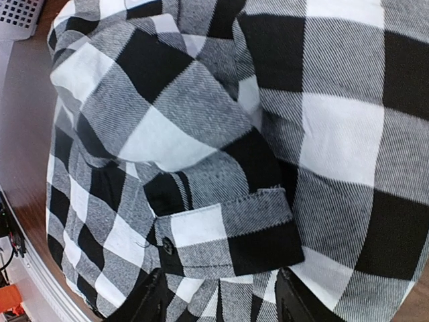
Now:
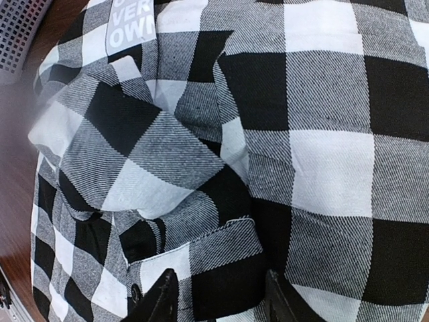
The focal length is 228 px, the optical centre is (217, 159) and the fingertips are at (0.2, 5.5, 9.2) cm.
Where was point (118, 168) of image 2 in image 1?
[141, 115]
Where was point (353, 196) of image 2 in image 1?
[358, 164]
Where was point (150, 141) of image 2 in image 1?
[177, 90]
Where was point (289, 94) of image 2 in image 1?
[306, 58]
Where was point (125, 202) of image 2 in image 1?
[143, 151]
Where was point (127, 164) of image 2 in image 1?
[151, 111]
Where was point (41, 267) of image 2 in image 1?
[56, 216]
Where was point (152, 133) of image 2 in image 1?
[181, 82]
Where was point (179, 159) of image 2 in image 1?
[204, 112]
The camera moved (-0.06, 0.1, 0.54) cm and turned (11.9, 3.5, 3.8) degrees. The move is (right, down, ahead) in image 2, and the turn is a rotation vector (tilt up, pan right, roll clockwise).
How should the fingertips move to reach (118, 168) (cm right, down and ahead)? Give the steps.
Same point in image 1: (141, 115)
Lens distortion: small
Corrected for the turn = (141, 115) rotated by (-11.9, -3.5, -3.8) degrees = (125, 168)
Disparity in x = 125 - 118 = 7 px, too small to triangulate
Depth ≈ 10.6 cm
Right of the camera ≈ -4.9 cm
Down from the camera ≈ 0.5 cm
From the fingertips = (right, down, depth) - fingertips = (-4.9, 0.5, 10.6) - (0.2, 5.5, 9.2) = (-5.1, -5.0, 1.4) cm
Between the fingers? no
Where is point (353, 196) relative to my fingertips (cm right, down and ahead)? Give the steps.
Same point in image 1: (358, 164)
Lens distortion: too large to triangulate
Depth ≈ 8.8 cm
Right of the camera ≈ 6.0 cm
Down from the camera ≈ 1.7 cm
From the fingertips = (right, down, depth) - fingertips = (6.0, 1.7, 8.8) - (0.2, 5.5, 9.2) = (5.8, -3.8, -0.4) cm
Between the fingers? no
